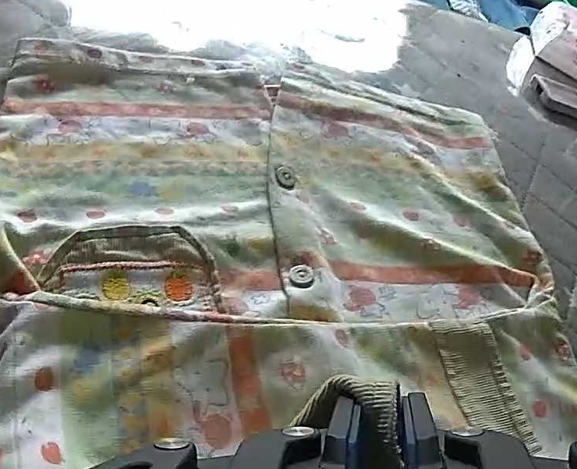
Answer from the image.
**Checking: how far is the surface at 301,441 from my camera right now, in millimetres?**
103 mm.

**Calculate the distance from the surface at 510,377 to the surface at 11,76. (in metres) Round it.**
roughly 0.33 m

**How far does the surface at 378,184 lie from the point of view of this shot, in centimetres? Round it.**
The camera is 35 cm from the surface at 378,184.

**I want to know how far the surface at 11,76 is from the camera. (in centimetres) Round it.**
31 cm or so.

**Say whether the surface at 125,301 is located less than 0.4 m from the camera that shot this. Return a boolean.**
True

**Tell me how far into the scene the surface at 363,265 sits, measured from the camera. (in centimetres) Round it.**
30 cm.

